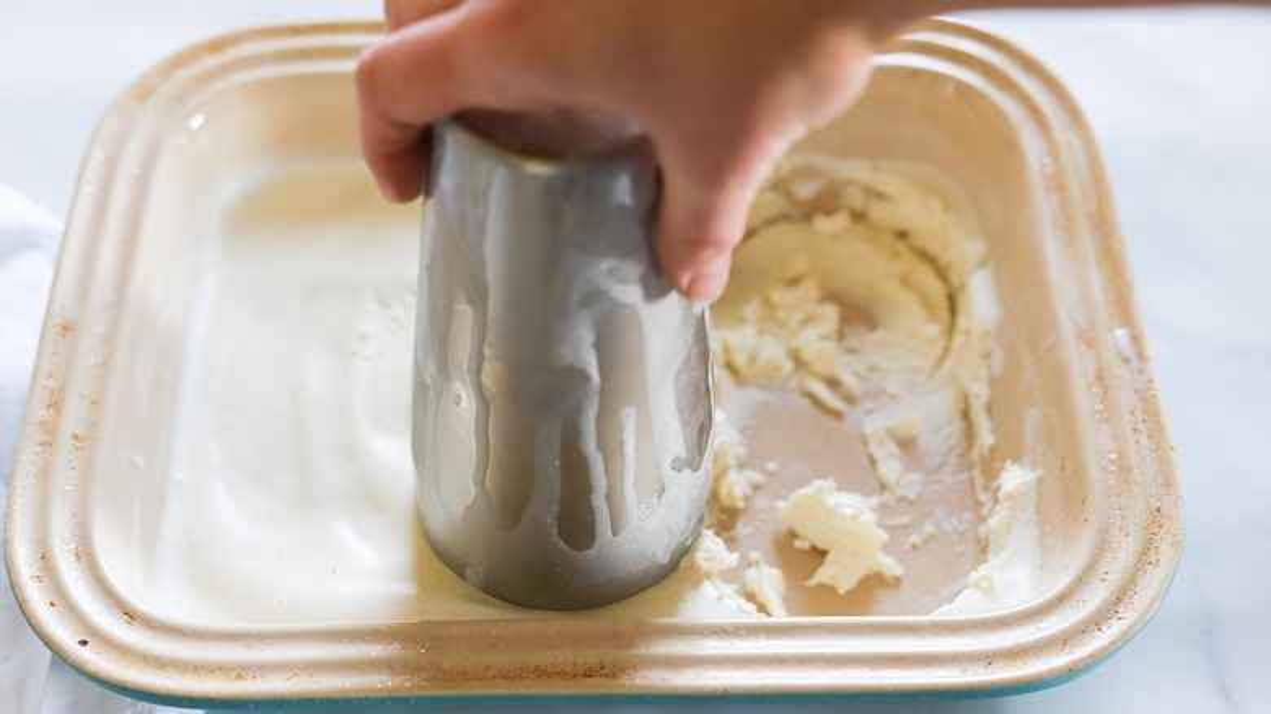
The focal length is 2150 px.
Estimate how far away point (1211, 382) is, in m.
0.707
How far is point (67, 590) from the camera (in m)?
0.569
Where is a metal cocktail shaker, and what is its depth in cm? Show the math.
Position in the image: (554, 375)
Edge pixels: (525, 155), (584, 605)
Size in pixels = sqrt((584 - 525)**2 + (605 - 155)**2) = 454 px
Physical size ~ 11.8 cm
Distance = focal length * physical size / size in pixels = 2150 * 11.8 / 454 = 55.9 cm
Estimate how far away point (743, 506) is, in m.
0.642
